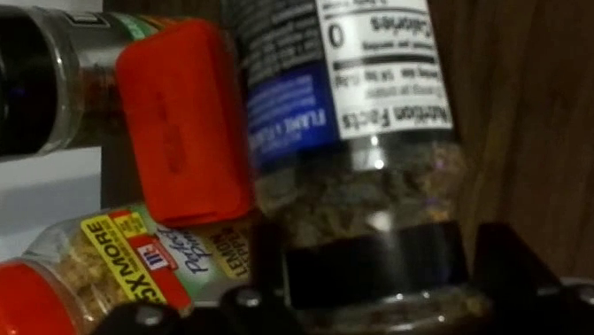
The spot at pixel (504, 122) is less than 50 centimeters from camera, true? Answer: yes
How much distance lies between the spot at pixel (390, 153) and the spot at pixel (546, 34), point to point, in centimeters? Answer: roughly 11.6 centimeters
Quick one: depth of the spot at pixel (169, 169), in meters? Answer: Roughly 0.220 meters.
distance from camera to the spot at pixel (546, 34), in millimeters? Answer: 225 millimeters.
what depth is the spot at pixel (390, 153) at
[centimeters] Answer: Close to 13.7 centimeters.
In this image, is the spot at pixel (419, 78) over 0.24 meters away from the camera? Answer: no
